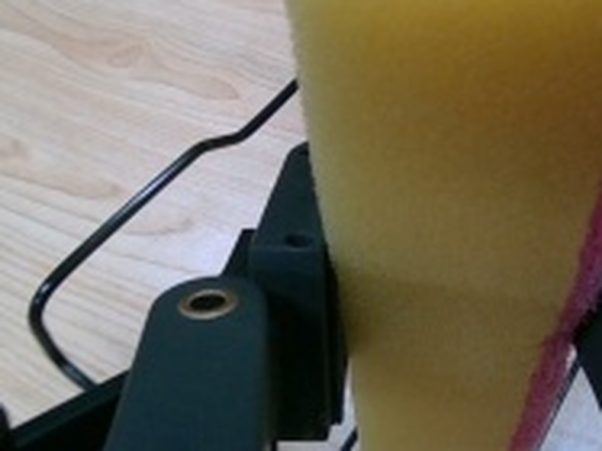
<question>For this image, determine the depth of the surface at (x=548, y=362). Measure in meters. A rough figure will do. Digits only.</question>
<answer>0.08</answer>
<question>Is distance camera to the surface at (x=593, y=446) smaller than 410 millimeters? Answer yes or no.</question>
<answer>Yes</answer>
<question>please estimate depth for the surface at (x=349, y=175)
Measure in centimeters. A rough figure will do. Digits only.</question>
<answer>6</answer>
